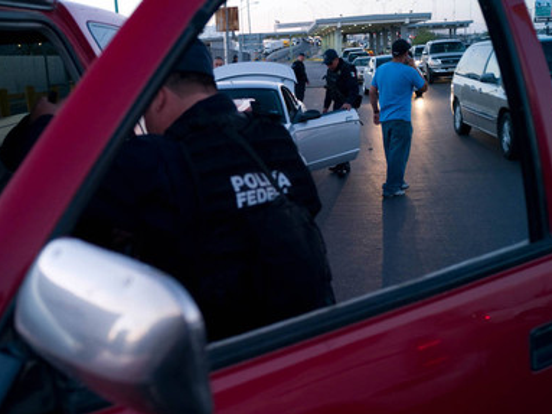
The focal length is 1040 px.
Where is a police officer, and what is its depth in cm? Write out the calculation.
Pixel: (215, 205)
Edges: (149, 107), (290, 315)
Apparent span = sqrt((290 - 149)^2 + (315 - 107)^2) = 251 px
Physical span ≈ 71.9 cm
Depth = focal length * physical span / apparent span = 1040 * 71.9 / 251 = 297.9 cm
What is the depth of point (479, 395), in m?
2.876
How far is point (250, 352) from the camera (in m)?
2.671
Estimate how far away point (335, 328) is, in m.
2.767
